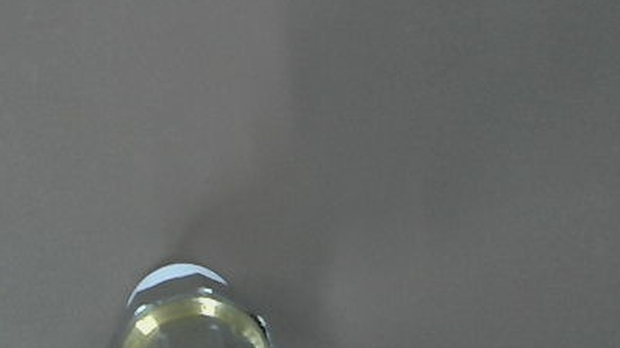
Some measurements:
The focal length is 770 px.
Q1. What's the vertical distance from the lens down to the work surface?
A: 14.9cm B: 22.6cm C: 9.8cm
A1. B

